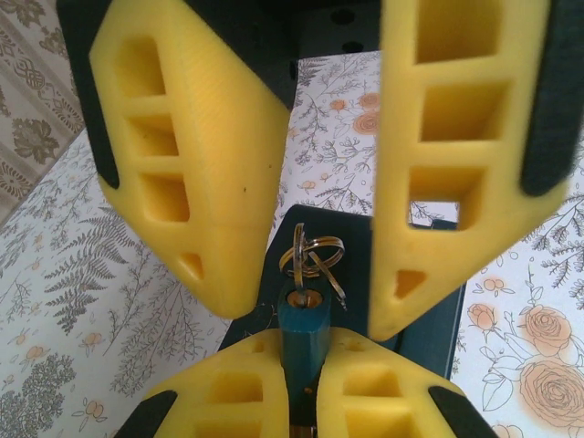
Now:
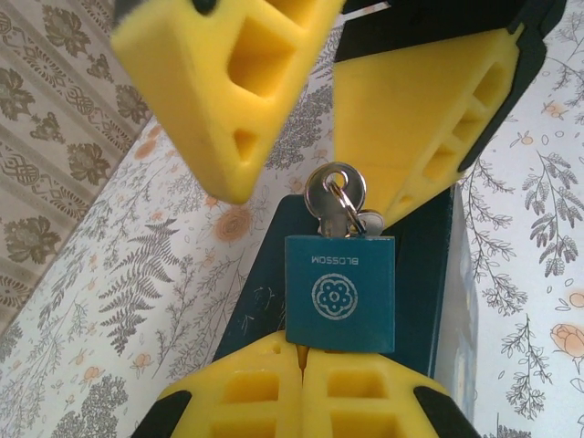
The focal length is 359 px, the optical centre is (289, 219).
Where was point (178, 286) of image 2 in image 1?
[133, 267]
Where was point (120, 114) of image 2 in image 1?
[73, 93]
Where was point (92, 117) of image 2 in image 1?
[42, 92]
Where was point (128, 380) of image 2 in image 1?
[76, 359]
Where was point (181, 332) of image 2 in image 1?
[135, 311]
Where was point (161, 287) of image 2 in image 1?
[114, 269]
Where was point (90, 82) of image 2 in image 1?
[42, 56]
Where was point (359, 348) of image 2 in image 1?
moved
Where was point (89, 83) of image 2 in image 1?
[41, 57]
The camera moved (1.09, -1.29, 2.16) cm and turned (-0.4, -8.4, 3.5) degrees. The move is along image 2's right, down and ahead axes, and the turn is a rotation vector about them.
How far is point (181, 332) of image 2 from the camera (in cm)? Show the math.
In image 1: (135, 311)
Lens distortion: small
Corrected for the turn = (135, 311) rotated by (0.4, 8.4, -3.5) degrees = (200, 311)
Shift in y = 311 − 332 = -21 px
Pixels from centre = 311 − 219 = 92 px
Depth = (focal length × move down − pixels from centre × move ahead) / shift = (359 × (-1.29) − 92 × 2.16) / (-21) = (-463.11 − 198.72) / (-21) = -661.83 / (-21) = 31.5 cm
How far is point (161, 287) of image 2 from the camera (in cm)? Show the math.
In image 1: (114, 269)
Lens distortion: small
Corrected for the turn = (114, 269) rotated by (0.4, 8.4, -3.5) degrees = (178, 272)
Shift in x = 178 − 161 = 17 px
Pixels from centre = 178 − 289 = -111 px
Depth = (focal length × move right − pixels from centre × move ahead) / shift = (359 × 1.09 − (-111) × 2.16) / 17 = (391.31 − (-239.76)) / 17 = 631.07 / 17 = 37.1 cm
